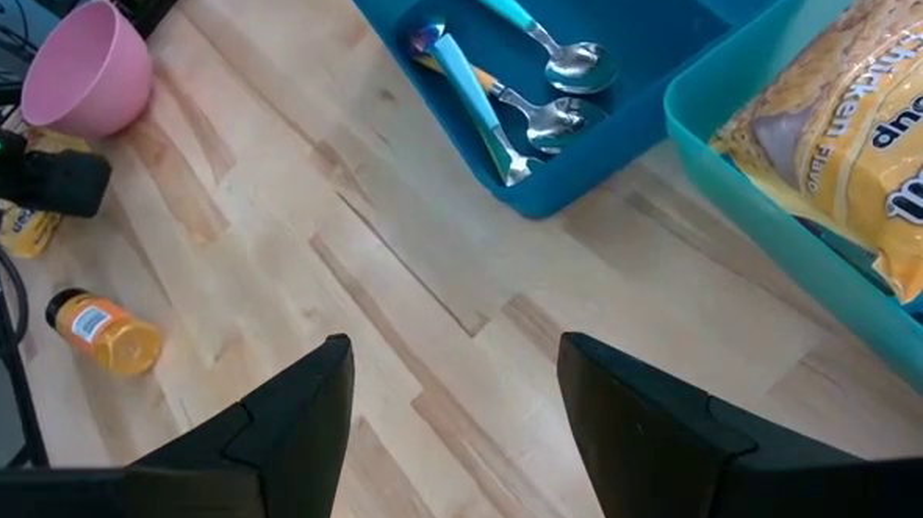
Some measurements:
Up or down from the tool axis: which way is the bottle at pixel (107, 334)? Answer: down
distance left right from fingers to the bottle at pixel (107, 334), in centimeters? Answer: 26.2 to the left
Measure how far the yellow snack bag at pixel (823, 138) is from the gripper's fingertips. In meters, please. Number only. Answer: 0.186
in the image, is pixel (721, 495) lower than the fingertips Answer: yes
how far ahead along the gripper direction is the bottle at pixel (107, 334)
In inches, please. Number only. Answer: 10.6
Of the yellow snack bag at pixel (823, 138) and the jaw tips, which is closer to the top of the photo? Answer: the yellow snack bag at pixel (823, 138)
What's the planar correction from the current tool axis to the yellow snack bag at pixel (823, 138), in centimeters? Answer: 14.7 to the right / 3.6 up
